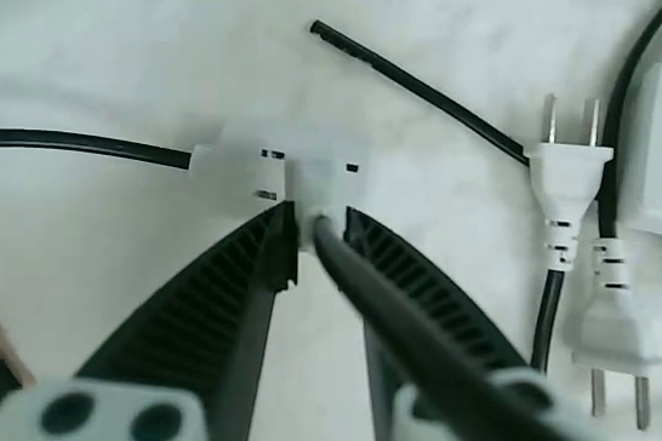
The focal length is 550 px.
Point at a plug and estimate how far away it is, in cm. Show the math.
Pixel: (616, 342)
Endpoints: (572, 352), (650, 324)
Size in pixels = √((650 − 572)² + (352 − 324)²) = 83 px
Real size ≈ 2.4 cm
Depth = focal length × real size ÷ size in pixels = 550 × 2.4 ÷ 83 = 15.9 cm
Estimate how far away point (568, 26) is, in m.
0.185
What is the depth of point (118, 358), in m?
0.084
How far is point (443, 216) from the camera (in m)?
0.179
